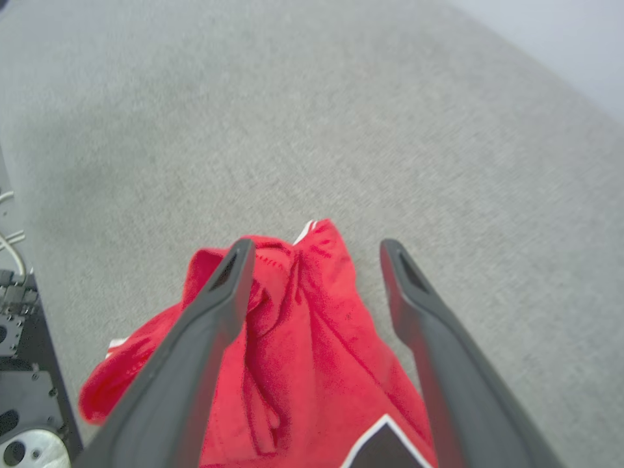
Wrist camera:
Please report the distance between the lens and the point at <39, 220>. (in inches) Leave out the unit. 9.7
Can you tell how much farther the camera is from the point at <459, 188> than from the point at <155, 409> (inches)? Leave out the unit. 7.1
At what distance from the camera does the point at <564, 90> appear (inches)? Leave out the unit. 11.7
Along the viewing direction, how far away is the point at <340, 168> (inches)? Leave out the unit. 9.6
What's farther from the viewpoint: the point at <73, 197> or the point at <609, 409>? point at <73, 197>
